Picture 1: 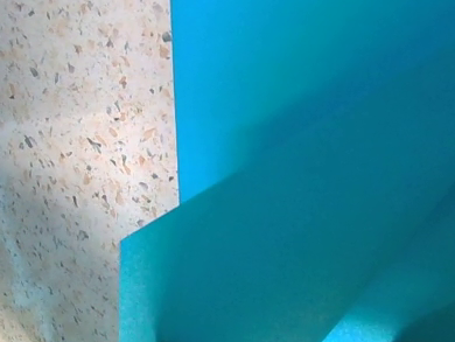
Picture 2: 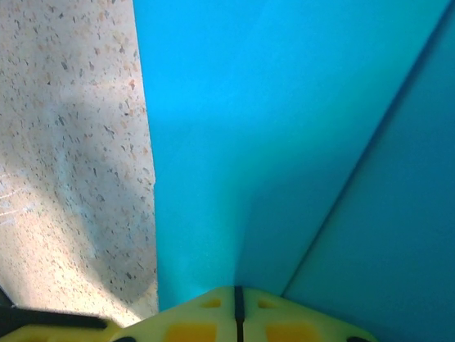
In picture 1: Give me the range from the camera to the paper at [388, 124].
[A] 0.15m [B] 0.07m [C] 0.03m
B
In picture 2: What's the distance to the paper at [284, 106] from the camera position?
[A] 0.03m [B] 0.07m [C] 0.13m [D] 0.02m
B
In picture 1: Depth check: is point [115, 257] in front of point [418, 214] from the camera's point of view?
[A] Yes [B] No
B
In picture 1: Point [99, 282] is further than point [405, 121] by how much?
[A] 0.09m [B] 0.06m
A
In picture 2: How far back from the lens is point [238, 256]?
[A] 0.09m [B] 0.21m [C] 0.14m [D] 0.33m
A
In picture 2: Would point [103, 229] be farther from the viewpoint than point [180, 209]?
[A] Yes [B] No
A
